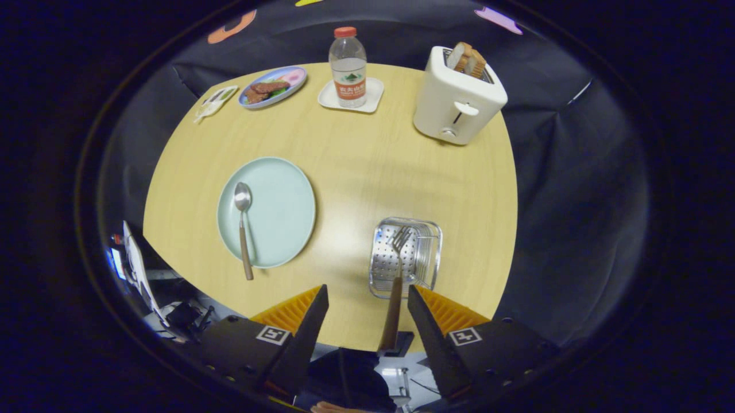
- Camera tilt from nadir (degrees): 11°
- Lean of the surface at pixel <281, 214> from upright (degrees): 88°
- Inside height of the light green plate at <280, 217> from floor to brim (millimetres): 20 millimeters
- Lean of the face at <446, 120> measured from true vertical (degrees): 1°
